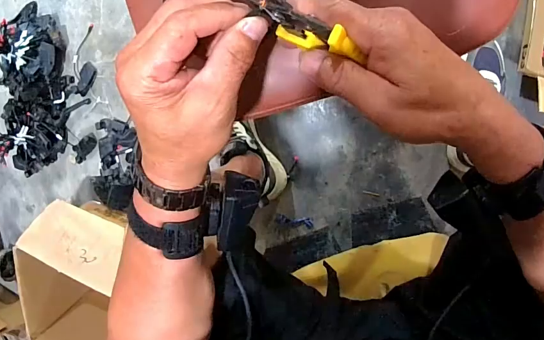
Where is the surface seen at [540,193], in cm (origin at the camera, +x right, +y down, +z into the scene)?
(17.7, 2.4, 21.7)

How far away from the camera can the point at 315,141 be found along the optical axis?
2.670 ft

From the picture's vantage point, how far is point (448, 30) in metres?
0.295

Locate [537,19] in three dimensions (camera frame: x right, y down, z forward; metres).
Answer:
(0.476, -0.238, 0.541)

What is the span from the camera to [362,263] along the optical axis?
0.595 meters

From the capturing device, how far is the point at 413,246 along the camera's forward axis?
22.17 inches

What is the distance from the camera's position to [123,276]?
31.4 cm

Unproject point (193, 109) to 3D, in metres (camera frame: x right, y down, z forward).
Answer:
(-0.045, -0.034, 0.219)

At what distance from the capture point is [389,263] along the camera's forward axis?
0.567 meters

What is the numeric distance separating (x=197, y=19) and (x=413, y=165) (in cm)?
67.4

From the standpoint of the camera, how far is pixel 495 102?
0.220 m

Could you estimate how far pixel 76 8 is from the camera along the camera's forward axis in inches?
32.53

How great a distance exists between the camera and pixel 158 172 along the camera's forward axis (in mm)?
253
